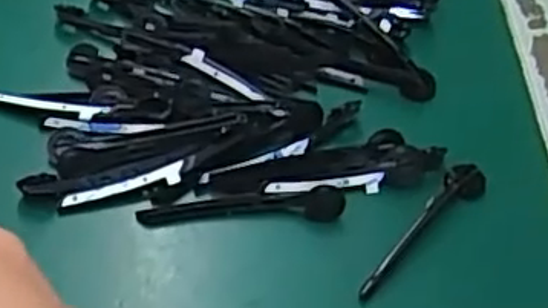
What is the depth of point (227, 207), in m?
0.313
